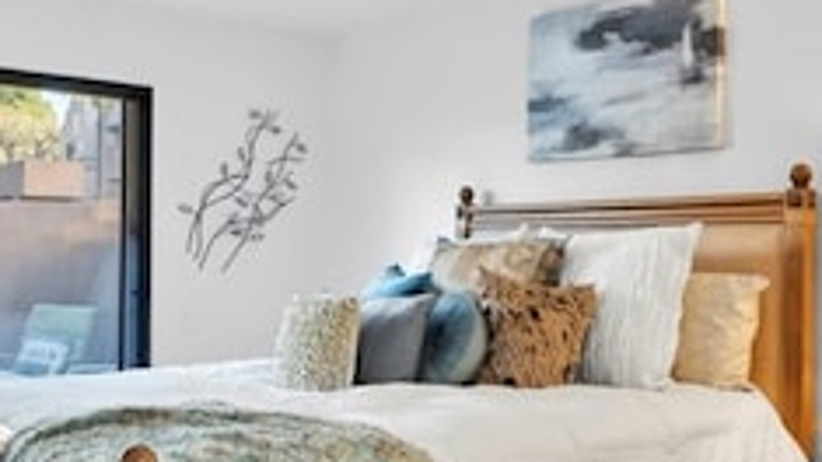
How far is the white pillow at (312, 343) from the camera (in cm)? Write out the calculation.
Edge pixels: (317, 295), (318, 392)
Real span ≈ 28.1 cm
Apparent span = √((318 − 317)² + (392 − 295)²) = 97 px
Focal length ≈ 950 px
Distance from the camera = focal length × real span / apparent span = 950 × 28.1 / 97 = 275.2 cm
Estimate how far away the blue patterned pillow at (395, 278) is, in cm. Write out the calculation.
Edge pixels: (363, 293), (435, 289)
Real span ≈ 23.6 cm
Apparent span = √((435 − 363)² + (293 − 289)²) = 72 px
Distance from the camera = focal length × real span / apparent span = 950 × 23.6 / 72 = 311.4 cm
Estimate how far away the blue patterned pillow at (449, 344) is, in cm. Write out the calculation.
Edge pixels: (464, 291), (449, 385)
Real span ≈ 27.7 cm
Apparent span = √((464 − 449)² + (385 − 291)²) = 95 px
Distance from the camera = focal length × real span / apparent span = 950 × 27.7 / 95 = 277.0 cm
